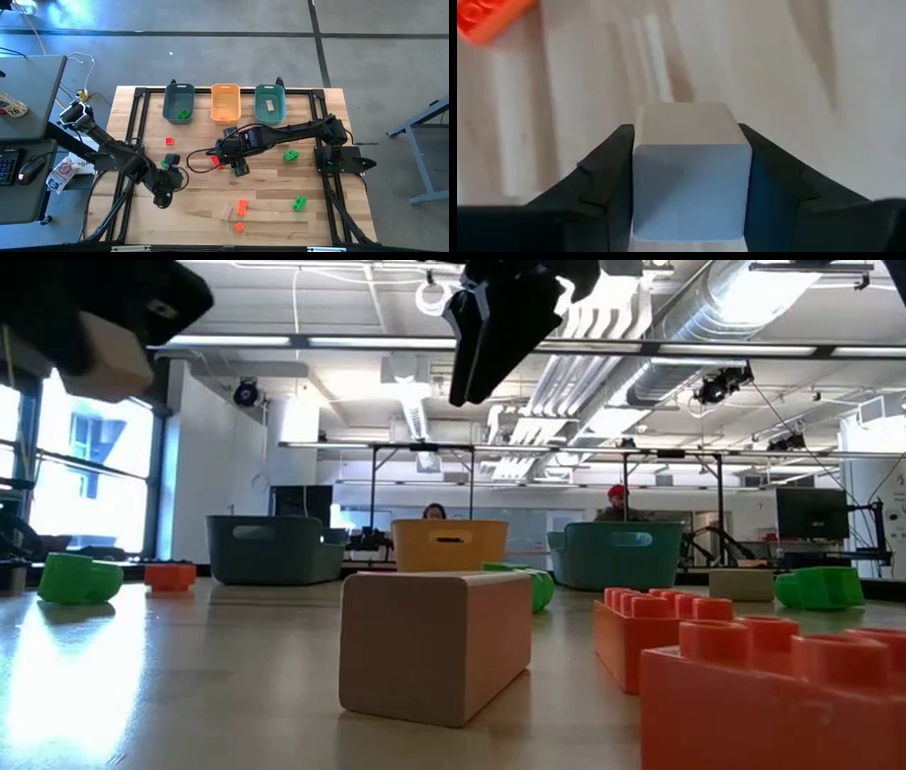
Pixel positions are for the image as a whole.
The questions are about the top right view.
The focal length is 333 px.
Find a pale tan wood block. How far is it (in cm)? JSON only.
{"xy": [689, 165], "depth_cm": 8.4}
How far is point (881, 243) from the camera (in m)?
0.043
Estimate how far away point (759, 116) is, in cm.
22.3
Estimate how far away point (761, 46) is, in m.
0.231
